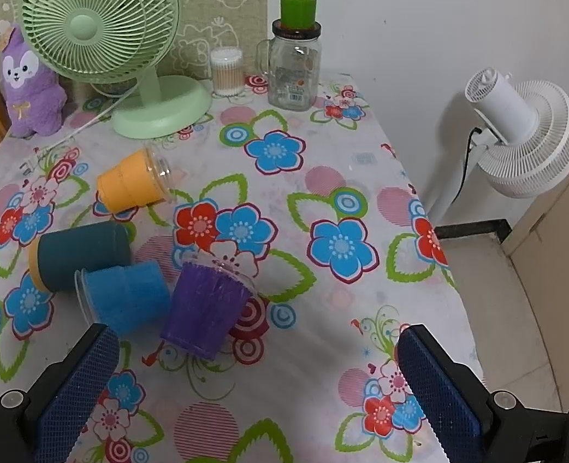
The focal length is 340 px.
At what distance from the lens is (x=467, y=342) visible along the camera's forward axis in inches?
12.25

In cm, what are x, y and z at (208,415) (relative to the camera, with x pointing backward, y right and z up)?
(-26.3, -6.5, -16.5)

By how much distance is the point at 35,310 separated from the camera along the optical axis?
0.303 metres

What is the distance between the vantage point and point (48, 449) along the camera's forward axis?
5.4cm

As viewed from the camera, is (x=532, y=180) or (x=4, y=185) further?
(x=532, y=180)

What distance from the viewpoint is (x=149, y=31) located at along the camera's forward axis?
1.038ft

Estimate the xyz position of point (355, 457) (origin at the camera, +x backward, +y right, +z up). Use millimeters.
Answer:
(-246, 67, -199)

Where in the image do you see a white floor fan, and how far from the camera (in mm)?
[524, 130], 538 mm

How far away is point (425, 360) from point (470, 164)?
0.720m

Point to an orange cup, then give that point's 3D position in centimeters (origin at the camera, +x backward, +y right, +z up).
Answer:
[135,183], at (-35.3, -16.8, 5.5)

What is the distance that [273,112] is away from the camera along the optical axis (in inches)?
20.55

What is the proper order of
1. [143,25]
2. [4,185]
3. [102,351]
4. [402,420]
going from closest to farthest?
[102,351]
[402,420]
[143,25]
[4,185]

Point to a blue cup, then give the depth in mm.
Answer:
[124,294], 268 mm

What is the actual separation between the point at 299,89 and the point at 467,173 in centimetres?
45.9

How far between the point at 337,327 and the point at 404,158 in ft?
2.191

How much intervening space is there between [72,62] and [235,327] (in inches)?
14.86

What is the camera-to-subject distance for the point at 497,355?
1.013 m

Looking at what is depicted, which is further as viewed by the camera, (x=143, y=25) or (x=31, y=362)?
(x=143, y=25)

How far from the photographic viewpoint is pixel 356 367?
296 mm

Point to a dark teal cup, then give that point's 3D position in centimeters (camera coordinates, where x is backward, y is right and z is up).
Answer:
(81, 255), at (-29.5, -20.5, -2.4)

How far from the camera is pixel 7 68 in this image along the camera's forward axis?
38.8 cm

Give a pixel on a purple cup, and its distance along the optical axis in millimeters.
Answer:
(209, 308), 268 millimeters
